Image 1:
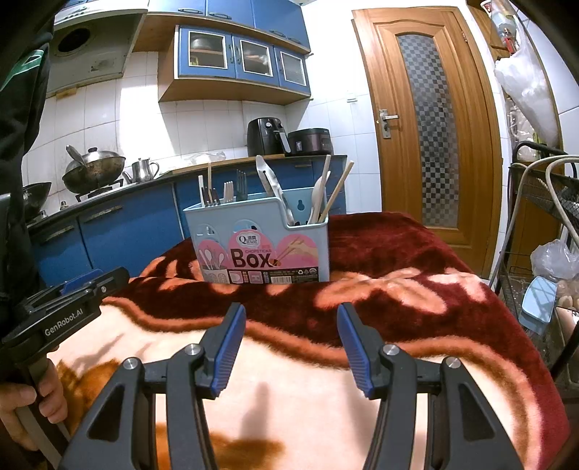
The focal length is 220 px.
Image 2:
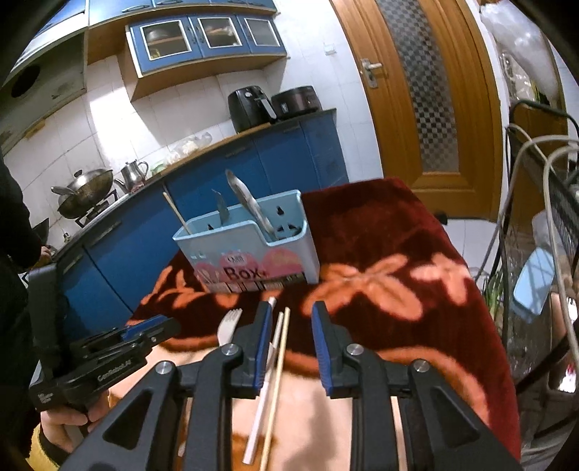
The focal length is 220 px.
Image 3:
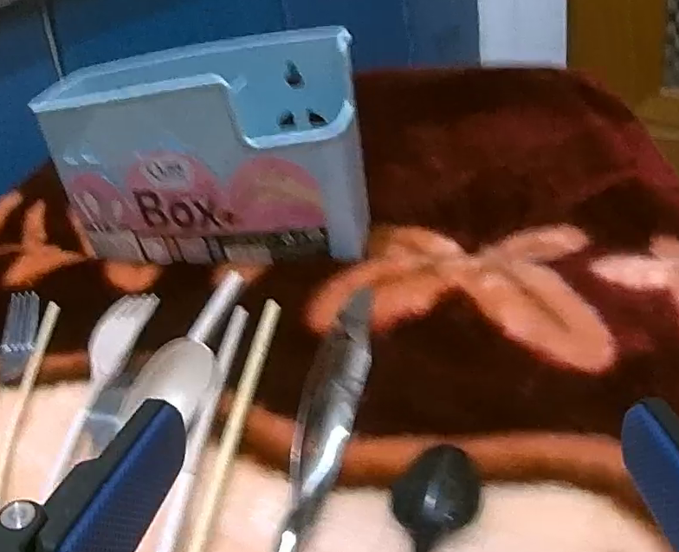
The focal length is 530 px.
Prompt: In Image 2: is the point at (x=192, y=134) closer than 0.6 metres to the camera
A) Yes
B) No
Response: B) No

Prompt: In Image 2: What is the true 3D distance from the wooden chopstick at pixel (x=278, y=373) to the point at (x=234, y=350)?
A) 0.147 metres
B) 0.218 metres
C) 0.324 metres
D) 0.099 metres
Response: A) 0.147 metres

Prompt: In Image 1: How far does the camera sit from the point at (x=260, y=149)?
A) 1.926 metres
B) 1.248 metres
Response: B) 1.248 metres

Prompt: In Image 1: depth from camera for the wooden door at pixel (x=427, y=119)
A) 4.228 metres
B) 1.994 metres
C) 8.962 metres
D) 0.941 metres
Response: D) 0.941 metres

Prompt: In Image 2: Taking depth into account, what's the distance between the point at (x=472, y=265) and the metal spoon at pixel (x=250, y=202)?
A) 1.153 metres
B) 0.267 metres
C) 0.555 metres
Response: A) 1.153 metres

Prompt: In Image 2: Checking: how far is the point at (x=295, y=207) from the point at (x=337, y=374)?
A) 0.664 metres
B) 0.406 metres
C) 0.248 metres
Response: C) 0.248 metres

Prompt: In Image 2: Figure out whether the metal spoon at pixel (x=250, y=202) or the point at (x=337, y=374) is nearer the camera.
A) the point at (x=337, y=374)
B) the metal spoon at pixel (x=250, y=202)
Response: A) the point at (x=337, y=374)

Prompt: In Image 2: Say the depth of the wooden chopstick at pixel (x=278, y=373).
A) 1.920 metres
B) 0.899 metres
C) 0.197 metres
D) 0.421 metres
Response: C) 0.197 metres

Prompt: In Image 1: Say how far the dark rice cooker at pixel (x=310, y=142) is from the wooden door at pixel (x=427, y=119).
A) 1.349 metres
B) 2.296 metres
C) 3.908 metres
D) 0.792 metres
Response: D) 0.792 metres

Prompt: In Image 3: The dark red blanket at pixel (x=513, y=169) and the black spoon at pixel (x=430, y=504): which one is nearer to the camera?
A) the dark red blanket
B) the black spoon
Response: B) the black spoon

